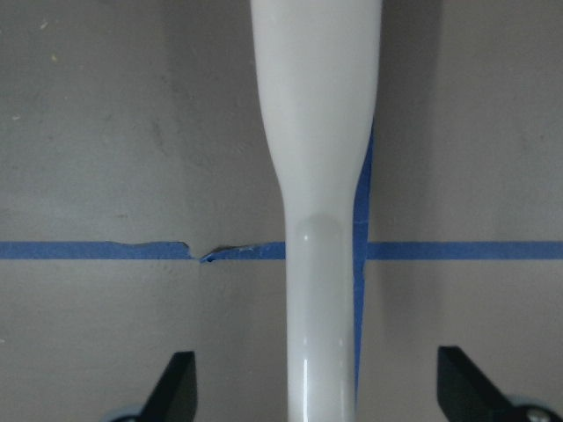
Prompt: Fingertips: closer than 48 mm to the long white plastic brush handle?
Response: no

